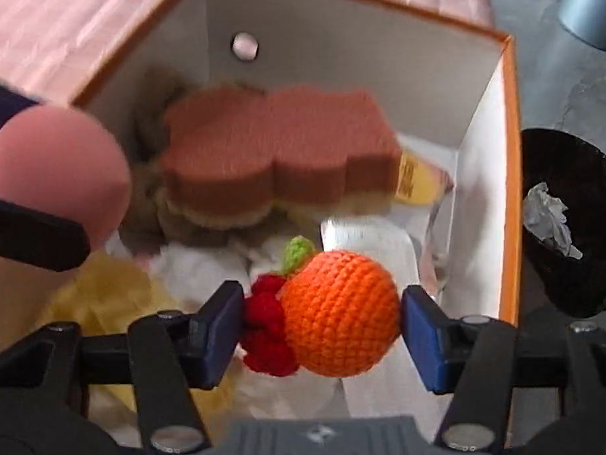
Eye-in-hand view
Which way, closer to the camera or farther from it, must the red-brown sponge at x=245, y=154 be carried to arrive at the small orange crocheted fruit at x=341, y=304?
A. closer
B. farther
A

Which direction, right or left, would a robot push the red-brown sponge to get it to the small orange crocheted fruit at x=341, y=304?
A. left
B. right
B

In the picture, does the path from the small orange crocheted fruit at x=341, y=304 to the red-brown sponge go down or up?
A. down
B. up
B

